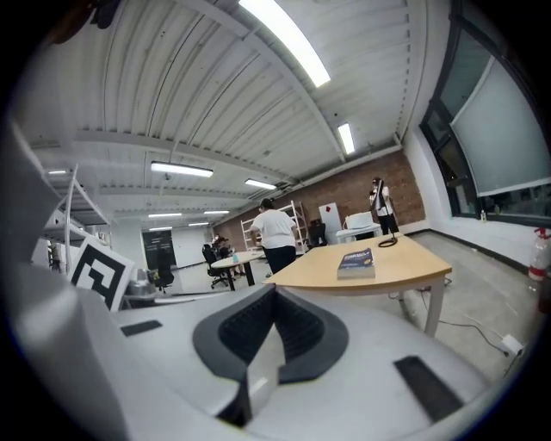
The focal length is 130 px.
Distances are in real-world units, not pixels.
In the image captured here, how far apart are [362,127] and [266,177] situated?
3052 millimetres

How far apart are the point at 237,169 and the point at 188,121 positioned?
1804 millimetres

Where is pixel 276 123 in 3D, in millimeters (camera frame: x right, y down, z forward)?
(46, -1664, 1950)

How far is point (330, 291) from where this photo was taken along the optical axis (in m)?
0.544

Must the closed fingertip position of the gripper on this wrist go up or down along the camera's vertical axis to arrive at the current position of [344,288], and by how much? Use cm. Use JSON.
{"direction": "down", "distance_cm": 25.7}

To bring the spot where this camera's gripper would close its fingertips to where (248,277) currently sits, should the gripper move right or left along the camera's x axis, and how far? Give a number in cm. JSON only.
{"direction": "left", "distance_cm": 44.2}

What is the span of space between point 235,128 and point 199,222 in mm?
5129

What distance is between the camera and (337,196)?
4022mm

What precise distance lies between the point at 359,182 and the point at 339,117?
2.276m

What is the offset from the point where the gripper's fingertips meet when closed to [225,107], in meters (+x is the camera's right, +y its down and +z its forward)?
(-0.671, -1.610, 1.295)

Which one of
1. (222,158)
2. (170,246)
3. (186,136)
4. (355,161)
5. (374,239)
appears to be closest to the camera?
(374,239)

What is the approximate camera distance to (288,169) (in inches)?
152.35

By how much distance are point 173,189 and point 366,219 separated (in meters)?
4.765

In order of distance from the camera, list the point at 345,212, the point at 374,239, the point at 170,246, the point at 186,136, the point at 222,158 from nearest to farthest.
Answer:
the point at 374,239 < the point at 186,136 < the point at 222,158 < the point at 345,212 < the point at 170,246

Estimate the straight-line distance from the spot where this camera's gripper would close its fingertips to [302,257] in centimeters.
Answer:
122.7

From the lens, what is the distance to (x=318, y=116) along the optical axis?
1.727 meters

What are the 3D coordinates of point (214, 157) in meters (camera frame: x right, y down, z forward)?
(-1.169, -1.233, 2.290)

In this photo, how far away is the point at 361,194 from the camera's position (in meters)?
3.543

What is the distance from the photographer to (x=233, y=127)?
1.820 metres

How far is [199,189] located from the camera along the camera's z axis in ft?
12.293

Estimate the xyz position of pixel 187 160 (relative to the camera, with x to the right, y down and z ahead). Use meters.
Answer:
(-1.796, -1.223, 2.261)

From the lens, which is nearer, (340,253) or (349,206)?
(340,253)

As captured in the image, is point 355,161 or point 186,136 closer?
point 186,136

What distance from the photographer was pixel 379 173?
3.143m

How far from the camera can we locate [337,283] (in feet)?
1.770

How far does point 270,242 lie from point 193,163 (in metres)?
2.404

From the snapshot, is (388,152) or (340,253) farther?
(388,152)
